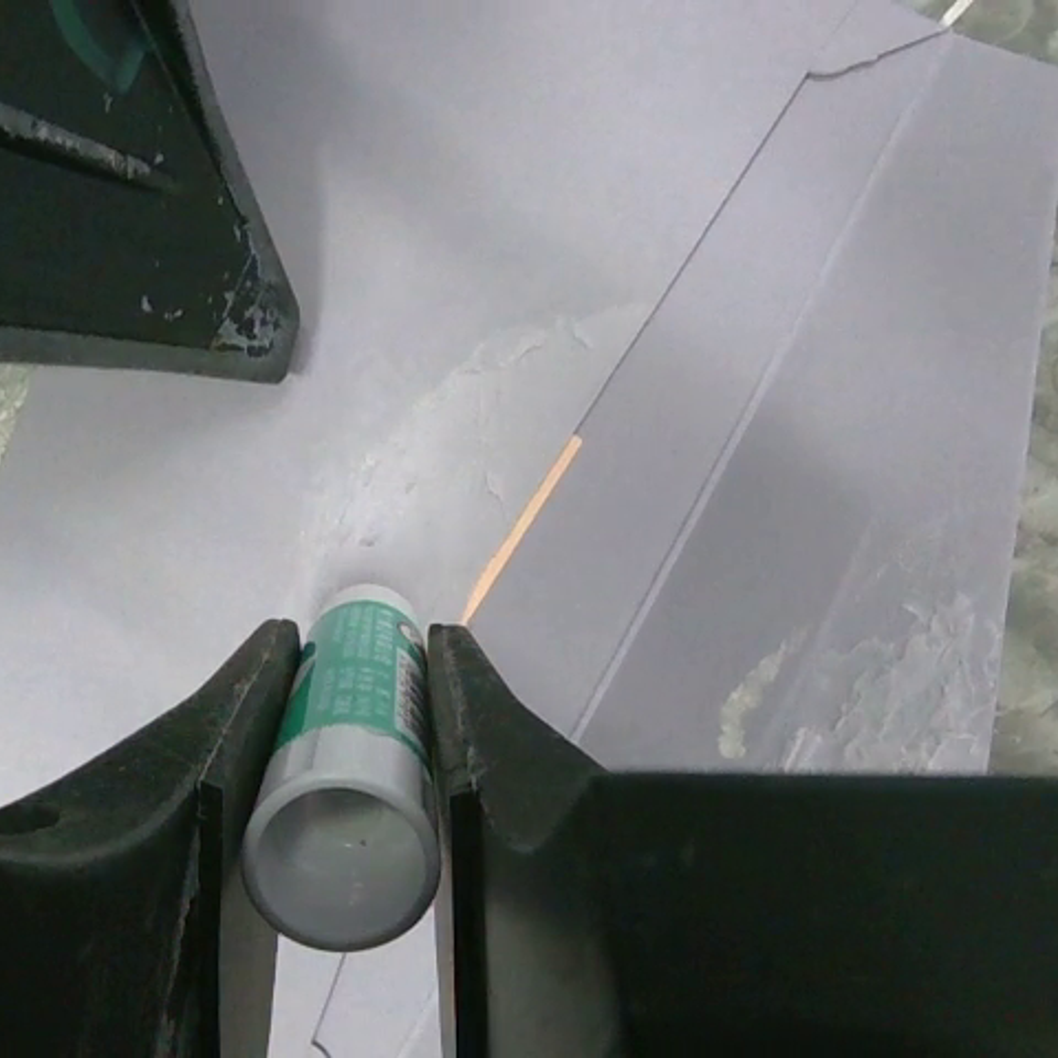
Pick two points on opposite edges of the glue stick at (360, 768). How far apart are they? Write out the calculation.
True size ≈ 1.7 cm
Opposite edges: (267, 768), (428, 768)
Size in the image = 428 - 267 = 161 px
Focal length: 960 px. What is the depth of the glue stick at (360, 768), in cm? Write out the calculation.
Depth = focal length · true size / size in the image = 960 · 1.7 / 161 = 10.1 cm
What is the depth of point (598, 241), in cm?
15.3
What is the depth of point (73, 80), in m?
0.106
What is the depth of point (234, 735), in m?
0.098
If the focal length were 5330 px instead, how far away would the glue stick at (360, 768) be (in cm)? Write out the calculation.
Depth = focal length · true size / size in the image = 5330 · 1.7 / 161 = 56.3 cm
